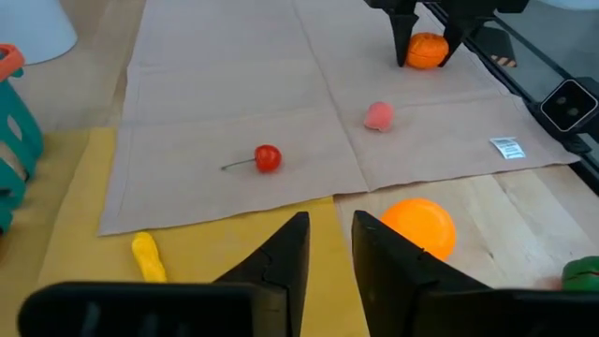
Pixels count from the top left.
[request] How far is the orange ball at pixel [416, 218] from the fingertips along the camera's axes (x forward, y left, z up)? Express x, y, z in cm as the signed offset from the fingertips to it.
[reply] (10.3, -7.1, -1.4)
